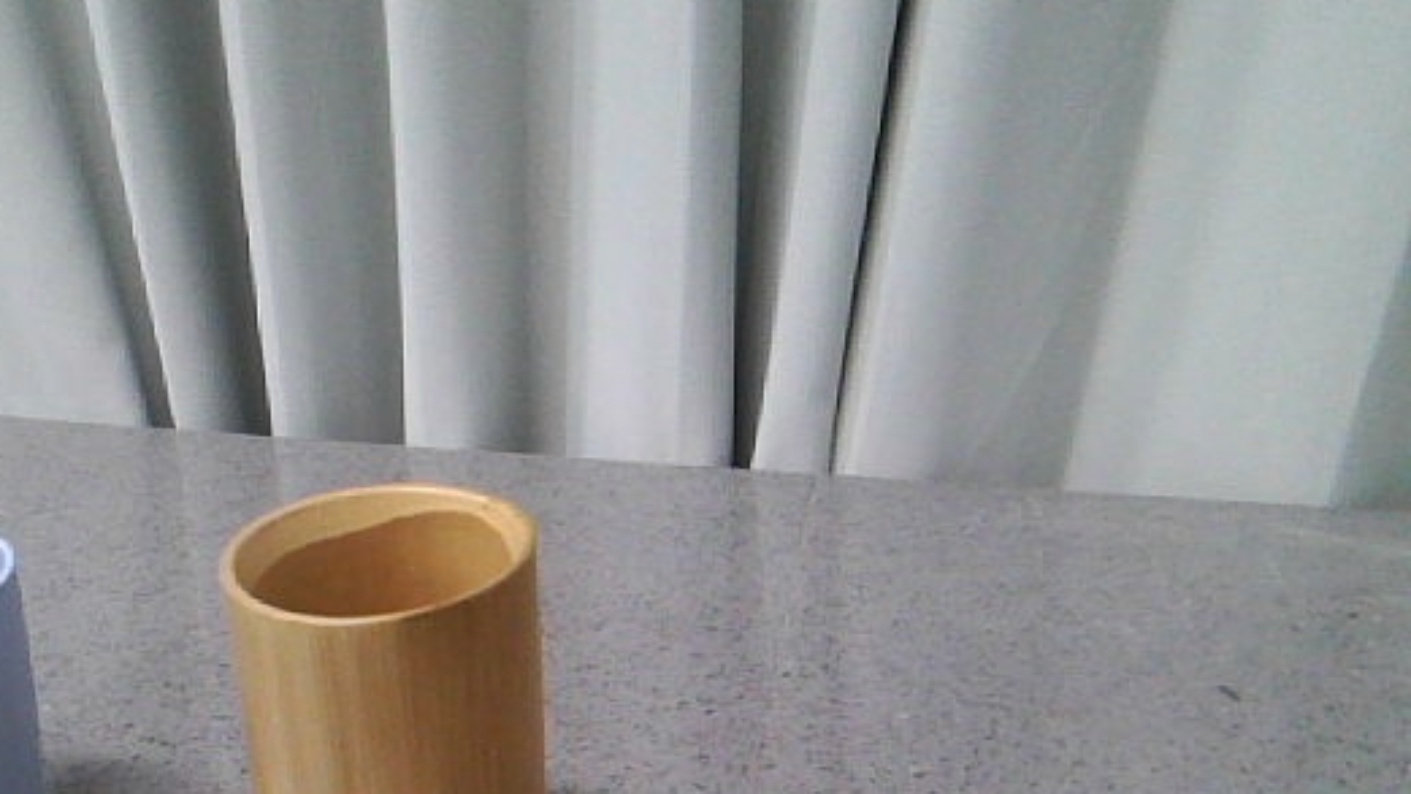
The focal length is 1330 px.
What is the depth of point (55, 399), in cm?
80.9
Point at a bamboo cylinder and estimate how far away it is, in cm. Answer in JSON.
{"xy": [426, 765], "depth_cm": 32.1}
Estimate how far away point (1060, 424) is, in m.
0.704
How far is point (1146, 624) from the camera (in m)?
0.551
